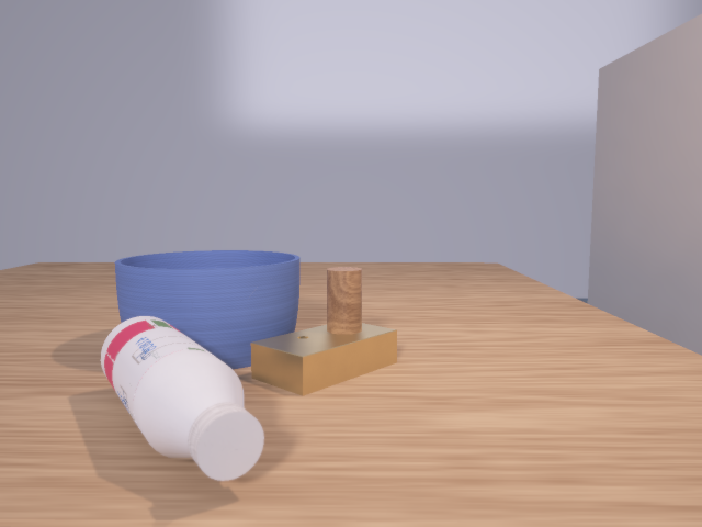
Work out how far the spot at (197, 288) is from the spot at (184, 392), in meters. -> 0.160
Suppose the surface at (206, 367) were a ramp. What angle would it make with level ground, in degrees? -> 24
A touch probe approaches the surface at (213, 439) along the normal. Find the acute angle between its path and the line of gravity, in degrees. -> 90
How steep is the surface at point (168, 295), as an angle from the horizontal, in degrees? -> 89
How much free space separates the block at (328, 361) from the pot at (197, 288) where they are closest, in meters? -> 0.017
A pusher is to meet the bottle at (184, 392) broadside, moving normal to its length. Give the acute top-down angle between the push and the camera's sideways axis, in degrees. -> 33
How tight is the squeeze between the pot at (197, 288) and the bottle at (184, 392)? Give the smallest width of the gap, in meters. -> 0.022
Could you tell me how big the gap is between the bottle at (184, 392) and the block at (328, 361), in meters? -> 0.047
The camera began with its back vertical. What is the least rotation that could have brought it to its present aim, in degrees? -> 7
